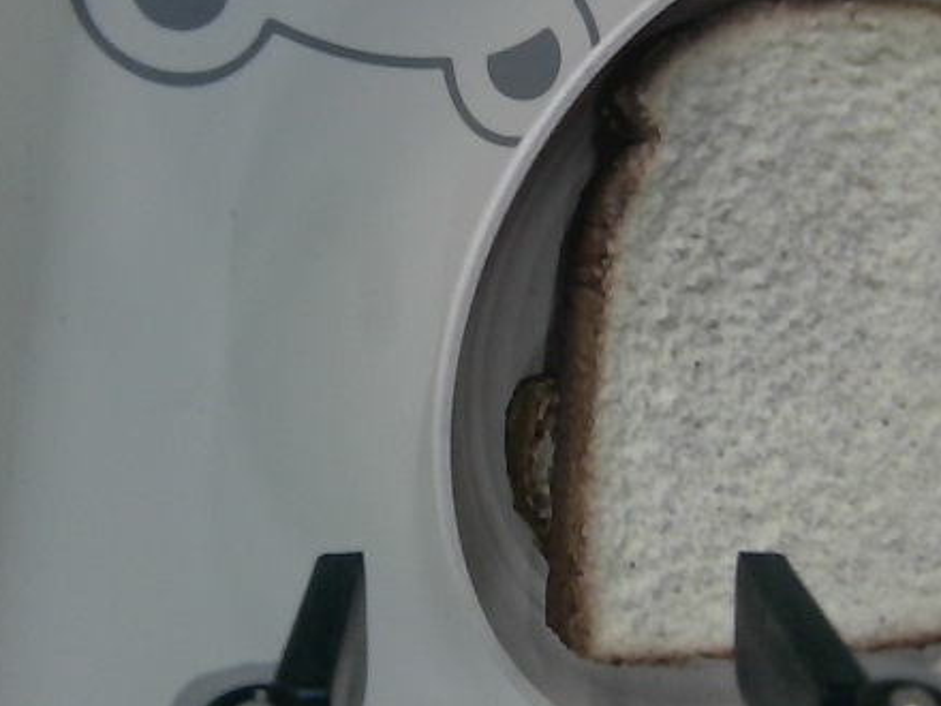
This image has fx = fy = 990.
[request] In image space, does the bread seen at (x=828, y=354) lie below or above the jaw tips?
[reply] above
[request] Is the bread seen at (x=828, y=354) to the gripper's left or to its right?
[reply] right
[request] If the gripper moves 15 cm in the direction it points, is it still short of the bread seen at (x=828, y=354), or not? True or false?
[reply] false
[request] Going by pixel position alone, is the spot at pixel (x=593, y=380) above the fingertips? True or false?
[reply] true
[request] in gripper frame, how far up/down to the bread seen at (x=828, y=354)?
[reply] 2.8 cm up
